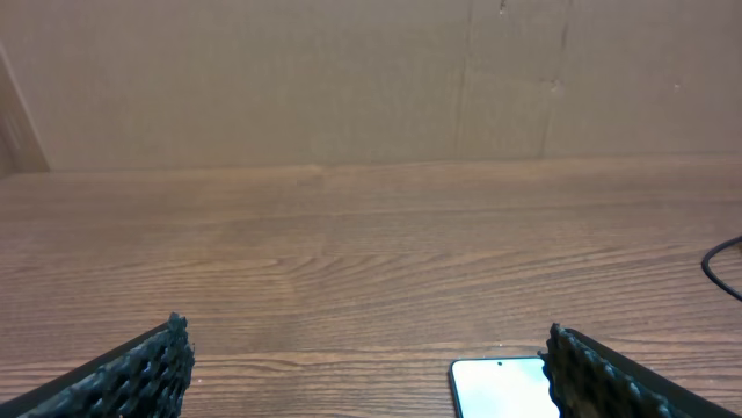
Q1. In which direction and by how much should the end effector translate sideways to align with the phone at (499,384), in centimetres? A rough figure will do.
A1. 9 cm right

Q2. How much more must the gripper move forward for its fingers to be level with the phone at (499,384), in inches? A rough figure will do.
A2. about 5 in

